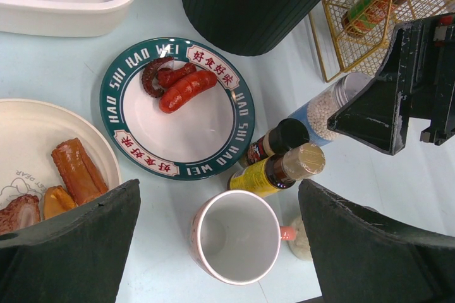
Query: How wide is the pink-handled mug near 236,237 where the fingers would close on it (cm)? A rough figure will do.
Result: 8
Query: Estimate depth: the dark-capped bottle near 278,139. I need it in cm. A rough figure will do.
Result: 29
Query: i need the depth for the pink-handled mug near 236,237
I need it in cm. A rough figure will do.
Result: 31
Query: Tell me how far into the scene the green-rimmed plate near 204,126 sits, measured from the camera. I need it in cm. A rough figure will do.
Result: 37
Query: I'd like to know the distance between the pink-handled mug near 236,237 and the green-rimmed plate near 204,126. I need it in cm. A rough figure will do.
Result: 15
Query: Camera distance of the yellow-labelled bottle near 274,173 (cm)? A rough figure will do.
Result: 26
